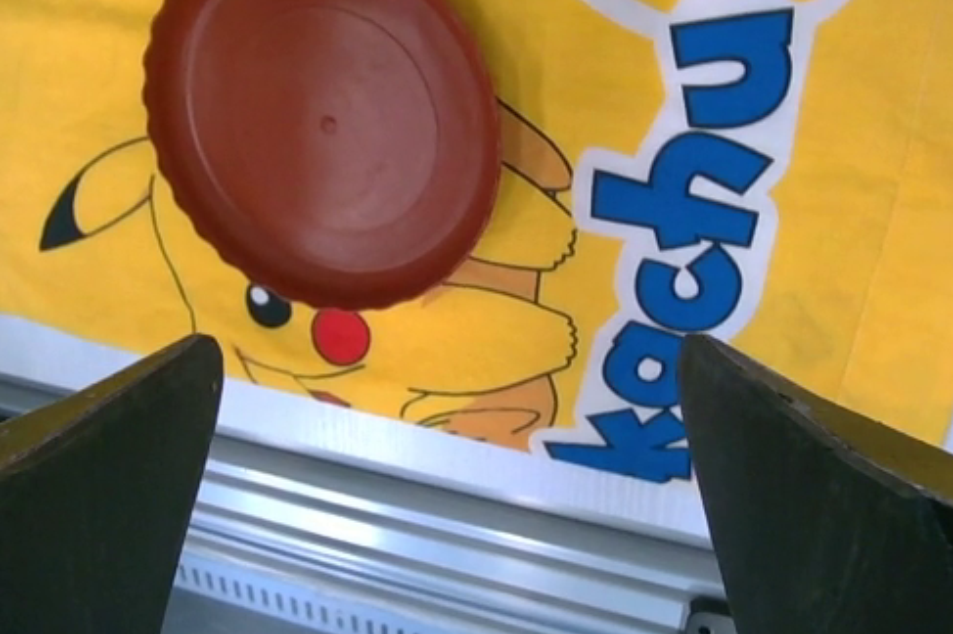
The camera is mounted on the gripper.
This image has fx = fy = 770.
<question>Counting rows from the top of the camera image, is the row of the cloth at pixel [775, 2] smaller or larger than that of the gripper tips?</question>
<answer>Smaller</answer>
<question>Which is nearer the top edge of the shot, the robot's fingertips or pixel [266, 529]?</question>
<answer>The robot's fingertips</answer>
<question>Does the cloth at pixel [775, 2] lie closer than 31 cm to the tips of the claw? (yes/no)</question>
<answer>Yes</answer>
